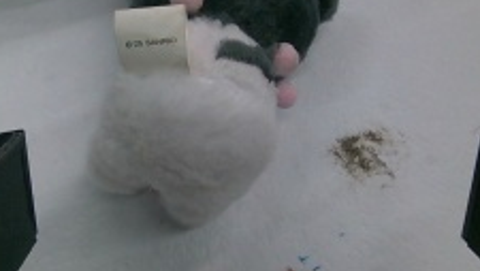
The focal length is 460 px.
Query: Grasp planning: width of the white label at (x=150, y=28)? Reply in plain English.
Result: Maybe 16 millimeters.
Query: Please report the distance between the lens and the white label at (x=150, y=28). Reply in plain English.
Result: It's about 110 millimeters away.
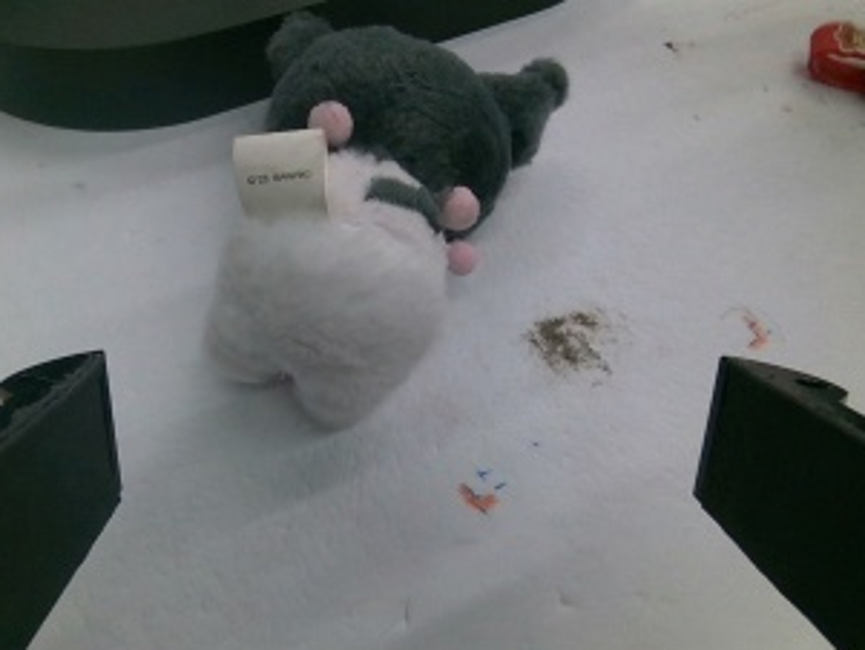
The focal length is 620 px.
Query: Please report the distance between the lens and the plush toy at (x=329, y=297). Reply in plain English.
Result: It's about 115 millimeters away.
